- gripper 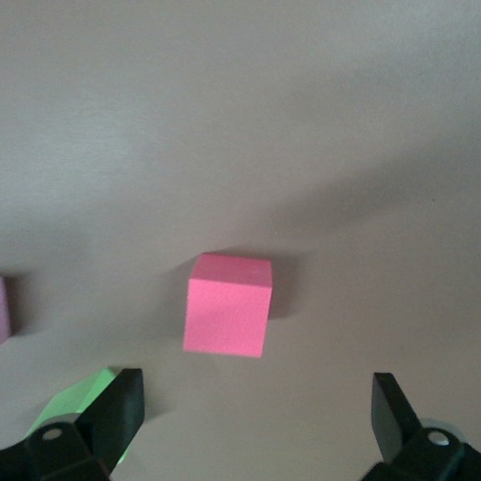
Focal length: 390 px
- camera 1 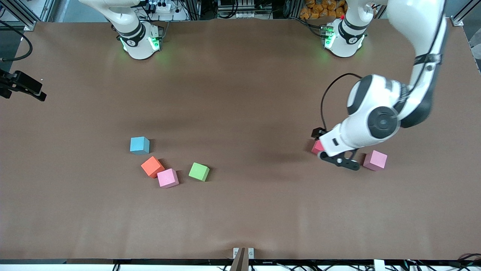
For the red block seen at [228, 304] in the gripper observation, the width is 0.06 m.
